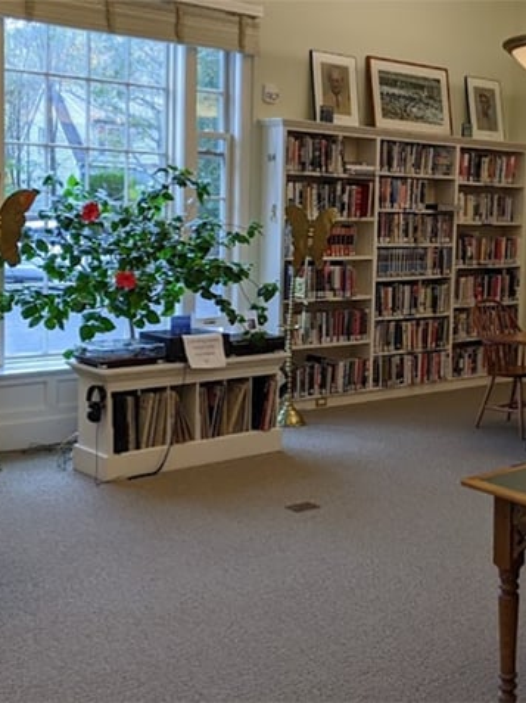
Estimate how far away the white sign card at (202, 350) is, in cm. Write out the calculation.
Edge pixels: (183, 350), (225, 350)
Actual size ≈ 22.7 cm
Size in pixels = 225 - 183 = 42 px
Focal length ≈ 1080 px
Distance from the camera = focal length × actual size / size in pixels = 1080 × 22.7 / 42 = 583.7 cm
